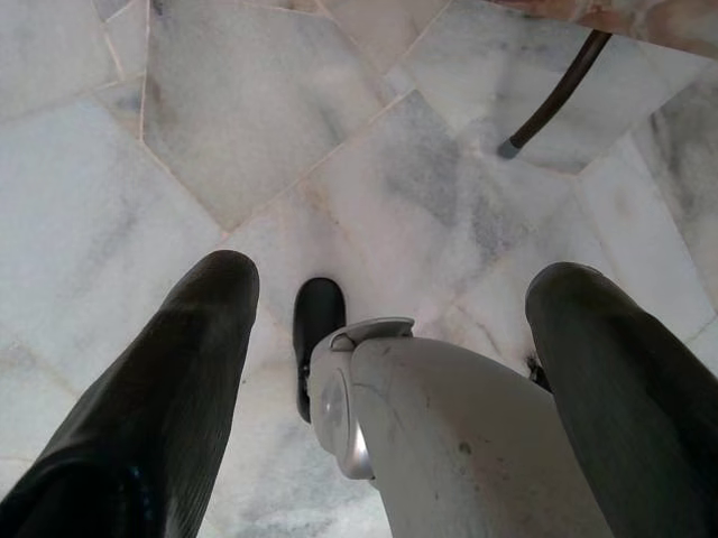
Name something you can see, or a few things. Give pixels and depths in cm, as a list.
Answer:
- grey marble floor [281, 133]: 62.5 cm

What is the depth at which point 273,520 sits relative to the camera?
0.619 meters

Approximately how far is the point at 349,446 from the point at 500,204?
0.491m

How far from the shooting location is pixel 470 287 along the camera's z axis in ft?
2.156

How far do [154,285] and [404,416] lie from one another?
0.517 meters

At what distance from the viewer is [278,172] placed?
0.624 meters

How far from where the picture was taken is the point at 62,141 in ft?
1.946

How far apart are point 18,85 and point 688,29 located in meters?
0.755

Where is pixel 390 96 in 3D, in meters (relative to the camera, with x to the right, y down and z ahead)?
(0.042, -0.241, 0.644)

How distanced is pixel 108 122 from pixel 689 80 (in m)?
0.858

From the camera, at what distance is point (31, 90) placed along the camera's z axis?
0.590 metres

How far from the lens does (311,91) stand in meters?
0.630

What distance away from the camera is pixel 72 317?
0.593m

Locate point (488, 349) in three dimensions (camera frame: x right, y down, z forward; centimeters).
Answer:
(18.4, 12.0, 66.0)

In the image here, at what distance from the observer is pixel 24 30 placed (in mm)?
589

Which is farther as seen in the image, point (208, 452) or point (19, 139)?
point (19, 139)

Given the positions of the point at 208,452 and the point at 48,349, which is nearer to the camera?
the point at 208,452
